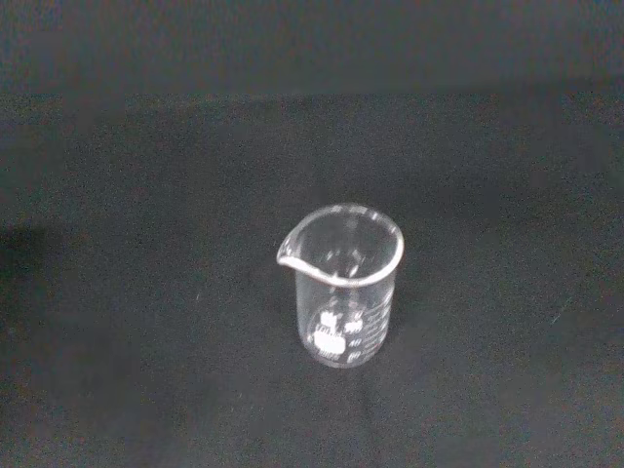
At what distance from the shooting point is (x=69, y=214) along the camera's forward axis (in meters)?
0.41

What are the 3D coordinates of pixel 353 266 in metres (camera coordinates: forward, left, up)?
(0.324, -0.021, -0.017)

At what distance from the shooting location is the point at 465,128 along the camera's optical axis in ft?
1.57

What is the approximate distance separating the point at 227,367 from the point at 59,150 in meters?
0.24

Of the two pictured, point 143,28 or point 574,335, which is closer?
point 574,335

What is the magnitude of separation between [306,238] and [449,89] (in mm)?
280

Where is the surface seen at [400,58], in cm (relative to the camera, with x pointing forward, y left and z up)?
(53.9, -7.7, 16.0)

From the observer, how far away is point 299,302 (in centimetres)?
31.0

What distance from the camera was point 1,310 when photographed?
35.5 cm

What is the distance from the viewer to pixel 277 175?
1.442ft

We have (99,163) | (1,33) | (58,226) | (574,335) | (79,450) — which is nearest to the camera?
(79,450)

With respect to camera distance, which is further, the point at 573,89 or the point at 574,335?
the point at 573,89

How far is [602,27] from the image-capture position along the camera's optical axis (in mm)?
543

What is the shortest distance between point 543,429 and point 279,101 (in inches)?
12.78

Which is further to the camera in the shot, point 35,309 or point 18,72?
point 18,72

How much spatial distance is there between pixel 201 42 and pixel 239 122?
86 mm

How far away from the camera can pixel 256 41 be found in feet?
1.69

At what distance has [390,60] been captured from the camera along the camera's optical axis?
53.8cm

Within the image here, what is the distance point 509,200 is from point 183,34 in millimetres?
299

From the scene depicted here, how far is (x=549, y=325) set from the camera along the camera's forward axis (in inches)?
13.73

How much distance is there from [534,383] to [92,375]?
239 millimetres

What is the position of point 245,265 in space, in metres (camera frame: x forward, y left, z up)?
(0.379, 0.044, -0.020)

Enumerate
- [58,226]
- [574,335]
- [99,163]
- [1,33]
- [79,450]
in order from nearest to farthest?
[79,450] < [574,335] < [58,226] < [99,163] < [1,33]
